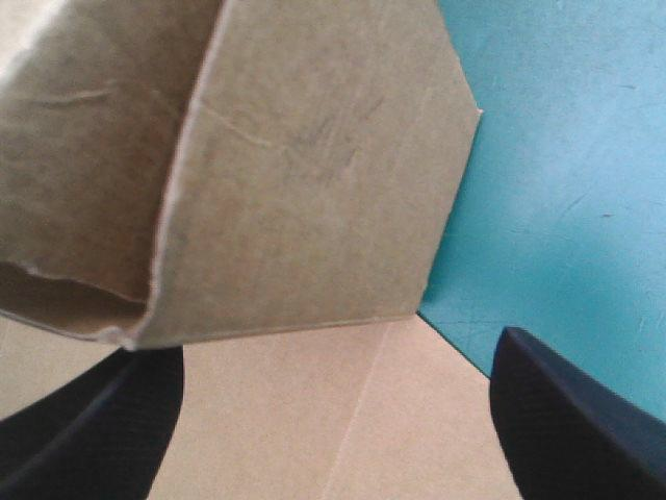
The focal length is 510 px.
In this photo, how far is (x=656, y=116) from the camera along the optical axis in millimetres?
217

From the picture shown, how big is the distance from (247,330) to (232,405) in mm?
203

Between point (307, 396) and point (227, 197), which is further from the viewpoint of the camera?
point (307, 396)

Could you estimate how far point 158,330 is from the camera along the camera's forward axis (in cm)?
9.5

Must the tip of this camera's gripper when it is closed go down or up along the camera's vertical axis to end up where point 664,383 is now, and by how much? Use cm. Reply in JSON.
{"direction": "down", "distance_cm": 3.4}

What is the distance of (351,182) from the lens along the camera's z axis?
5.68 inches

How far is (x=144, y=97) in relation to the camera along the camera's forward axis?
84 millimetres

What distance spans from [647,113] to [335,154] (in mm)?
161

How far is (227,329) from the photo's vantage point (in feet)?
0.372

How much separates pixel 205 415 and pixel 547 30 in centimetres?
27.7

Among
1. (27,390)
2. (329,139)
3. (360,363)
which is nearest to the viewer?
(329,139)

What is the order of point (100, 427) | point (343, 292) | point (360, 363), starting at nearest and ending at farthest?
point (100, 427), point (343, 292), point (360, 363)

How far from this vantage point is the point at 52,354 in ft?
1.235

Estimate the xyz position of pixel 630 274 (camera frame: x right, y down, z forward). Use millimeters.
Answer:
(127, 21, 222)

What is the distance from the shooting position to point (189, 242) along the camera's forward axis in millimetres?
95

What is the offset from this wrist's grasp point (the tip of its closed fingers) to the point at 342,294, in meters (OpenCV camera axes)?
(0.002, -0.010, 0.042)

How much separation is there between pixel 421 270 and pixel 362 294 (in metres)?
0.069

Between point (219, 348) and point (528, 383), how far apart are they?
235mm

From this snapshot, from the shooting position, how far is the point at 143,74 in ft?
0.270

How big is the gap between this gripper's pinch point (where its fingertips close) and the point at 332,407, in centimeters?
16.9

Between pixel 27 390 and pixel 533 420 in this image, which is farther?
pixel 27 390

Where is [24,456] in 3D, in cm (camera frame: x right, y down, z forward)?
(-4.0, 3.0, 6.7)

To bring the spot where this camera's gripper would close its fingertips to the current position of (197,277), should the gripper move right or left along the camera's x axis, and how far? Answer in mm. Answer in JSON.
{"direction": "left", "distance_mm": 27}

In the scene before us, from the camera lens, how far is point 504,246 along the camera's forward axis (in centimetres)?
24.2

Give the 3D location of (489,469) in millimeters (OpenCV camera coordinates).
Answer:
(74, 115, 245)

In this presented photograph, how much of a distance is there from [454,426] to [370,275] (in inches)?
4.60

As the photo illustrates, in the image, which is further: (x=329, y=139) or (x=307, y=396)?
(x=307, y=396)
